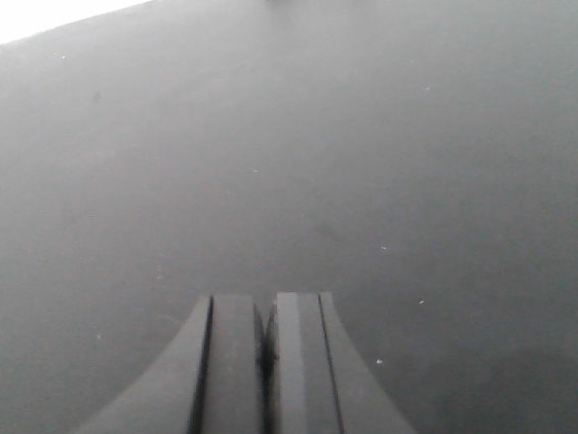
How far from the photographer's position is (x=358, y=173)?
348 mm

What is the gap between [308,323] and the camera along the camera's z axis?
4.00 inches

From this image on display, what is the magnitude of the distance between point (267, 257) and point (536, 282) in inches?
5.63

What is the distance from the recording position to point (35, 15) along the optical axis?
2.457ft

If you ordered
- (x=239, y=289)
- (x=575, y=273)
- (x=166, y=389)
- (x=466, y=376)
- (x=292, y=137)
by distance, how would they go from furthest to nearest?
(x=292, y=137) → (x=239, y=289) → (x=575, y=273) → (x=466, y=376) → (x=166, y=389)

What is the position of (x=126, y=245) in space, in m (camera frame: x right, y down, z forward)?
(-0.111, 0.019, 0.342)

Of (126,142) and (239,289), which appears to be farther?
(126,142)

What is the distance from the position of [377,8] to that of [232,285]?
40.0cm

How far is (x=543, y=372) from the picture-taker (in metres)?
0.223

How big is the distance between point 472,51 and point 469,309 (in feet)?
0.905

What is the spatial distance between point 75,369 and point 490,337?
211mm

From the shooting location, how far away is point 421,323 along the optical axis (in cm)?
25.3

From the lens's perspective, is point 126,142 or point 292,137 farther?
point 126,142

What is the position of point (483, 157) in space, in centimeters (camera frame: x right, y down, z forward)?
(12.5, -3.8, 33.4)

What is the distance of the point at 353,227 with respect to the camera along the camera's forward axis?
0.310 meters

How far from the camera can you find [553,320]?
0.241 m

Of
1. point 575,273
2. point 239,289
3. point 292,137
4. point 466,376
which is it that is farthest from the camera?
point 292,137

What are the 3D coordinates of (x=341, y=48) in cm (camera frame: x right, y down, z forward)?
(5.2, -16.8, 50.4)

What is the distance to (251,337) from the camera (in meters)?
0.098

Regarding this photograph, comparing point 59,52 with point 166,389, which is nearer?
point 166,389

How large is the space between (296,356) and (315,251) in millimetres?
210

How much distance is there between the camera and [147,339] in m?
0.278

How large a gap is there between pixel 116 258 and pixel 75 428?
4.70 inches
